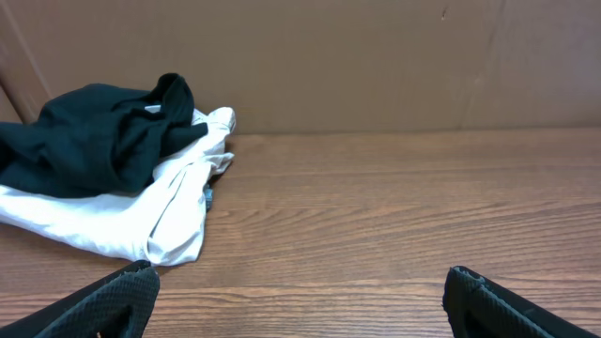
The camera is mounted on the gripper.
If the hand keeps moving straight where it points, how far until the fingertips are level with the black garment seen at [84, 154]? 0.209m.
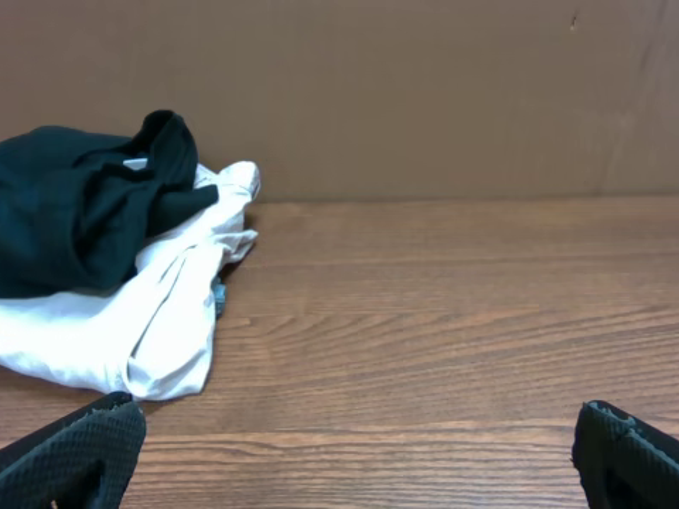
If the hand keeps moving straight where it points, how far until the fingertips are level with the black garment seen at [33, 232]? 0.209m.
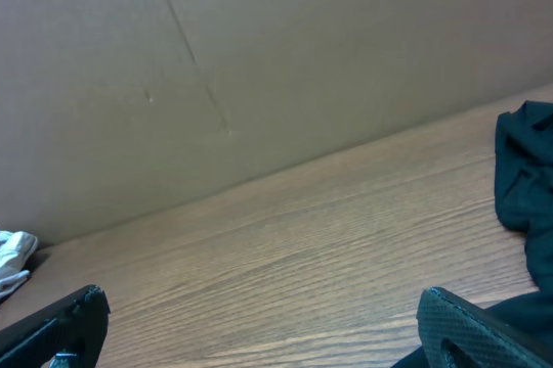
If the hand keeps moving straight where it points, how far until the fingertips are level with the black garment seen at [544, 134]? 0.292m.
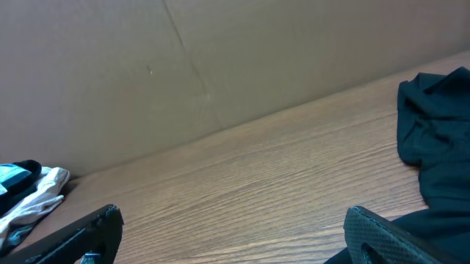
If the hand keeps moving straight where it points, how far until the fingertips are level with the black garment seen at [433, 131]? 0.229m.
